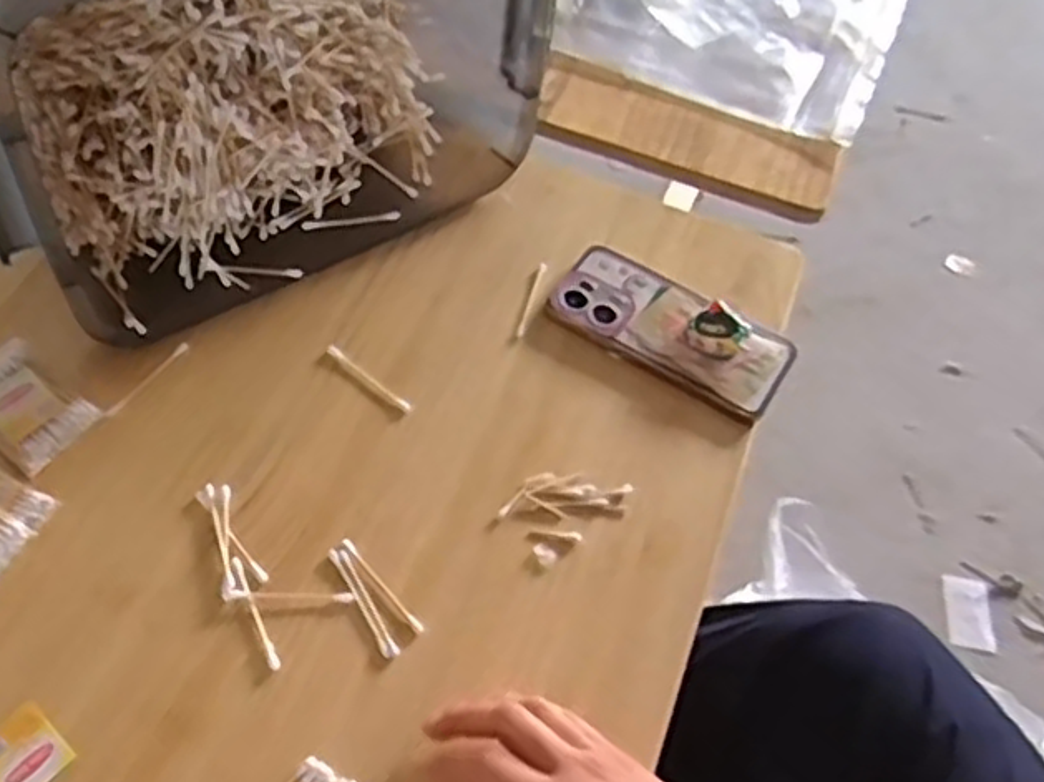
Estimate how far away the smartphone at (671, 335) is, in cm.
67.5
